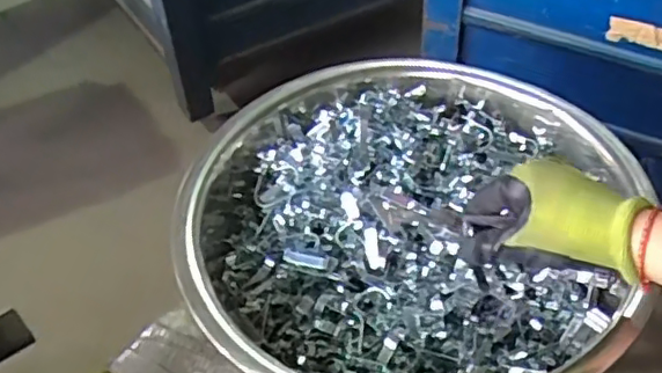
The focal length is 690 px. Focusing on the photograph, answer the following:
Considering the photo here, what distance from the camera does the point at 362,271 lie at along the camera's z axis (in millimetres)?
569

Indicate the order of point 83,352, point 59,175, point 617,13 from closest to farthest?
point 617,13 < point 83,352 < point 59,175

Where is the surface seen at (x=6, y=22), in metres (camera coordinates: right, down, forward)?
(-0.926, -0.470, 2.122)

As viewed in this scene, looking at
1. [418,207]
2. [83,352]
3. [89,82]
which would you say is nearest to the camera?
[418,207]

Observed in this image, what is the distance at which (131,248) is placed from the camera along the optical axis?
140.3 centimetres

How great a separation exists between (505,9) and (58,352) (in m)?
0.921

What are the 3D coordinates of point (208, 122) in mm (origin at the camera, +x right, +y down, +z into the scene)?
(-294, -156, 1741)

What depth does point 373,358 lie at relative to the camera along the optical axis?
0.525m

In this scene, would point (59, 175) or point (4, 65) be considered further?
point (4, 65)

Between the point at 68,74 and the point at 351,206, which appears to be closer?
the point at 351,206

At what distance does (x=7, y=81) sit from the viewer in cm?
206.6

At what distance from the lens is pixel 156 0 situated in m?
1.478

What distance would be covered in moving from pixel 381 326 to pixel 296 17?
1.259 meters

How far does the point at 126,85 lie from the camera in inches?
73.74

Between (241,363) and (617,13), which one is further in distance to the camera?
(617,13)

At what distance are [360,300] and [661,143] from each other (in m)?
0.676

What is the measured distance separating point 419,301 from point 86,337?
872 millimetres

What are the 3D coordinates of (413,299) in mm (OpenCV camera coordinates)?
(67, 91, 550)

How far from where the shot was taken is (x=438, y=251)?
1.886 ft

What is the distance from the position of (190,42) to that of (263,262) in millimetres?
1077

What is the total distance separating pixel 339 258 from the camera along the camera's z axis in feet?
1.910

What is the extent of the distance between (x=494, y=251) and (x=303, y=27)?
1311 mm

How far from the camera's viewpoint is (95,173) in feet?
5.507
